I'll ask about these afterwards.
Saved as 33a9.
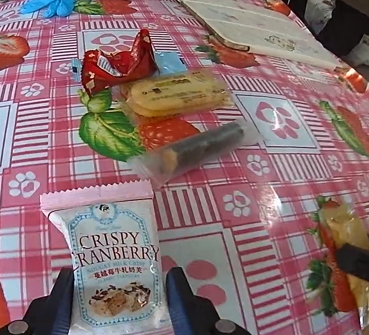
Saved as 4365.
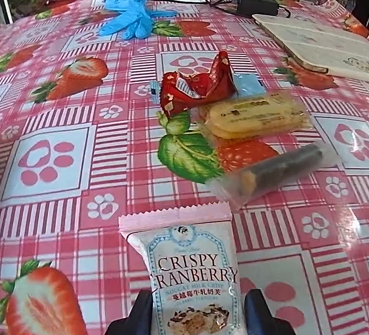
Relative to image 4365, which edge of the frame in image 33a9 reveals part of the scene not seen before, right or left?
Right.
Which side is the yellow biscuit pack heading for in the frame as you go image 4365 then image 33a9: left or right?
Left.
